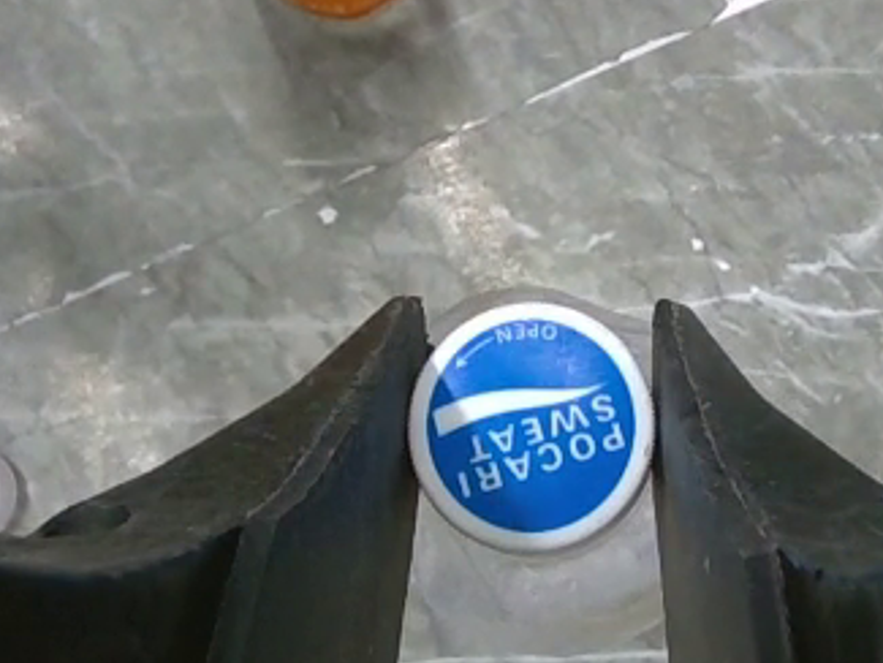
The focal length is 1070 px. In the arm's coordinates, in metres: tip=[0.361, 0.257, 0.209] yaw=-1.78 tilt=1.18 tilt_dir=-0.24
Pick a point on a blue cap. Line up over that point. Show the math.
Blue cap: pixel (533, 430)
Where the gripper would land: (536, 327)
Offset right in the picture ≈ -0.001 m
Offset up in the picture ≈ -0.016 m
Picture right, in the arm's axes = (cos(yaw), sin(yaw)) = (cos(-1.78), sin(-1.78)) = (-0.208, -0.978)
Picture up, in the arm's axes = (-sin(yaw), cos(yaw)) = (0.978, -0.208)
Move = offset right × picture right + offset up × picture up = -0.001 × (-0.208, -0.978) + (-0.016) × (0.978, -0.208) = (-0.015, 0.004) m
New position = tip + move = (0.361, 0.257) + (-0.015, 0.004) = (0.346, 0.261) m
Length of the move = √((-0.015)² + 0.004²) = 0.016 m
Lined up already (within 0.02 m)? 0.016 < 0.02, so yes
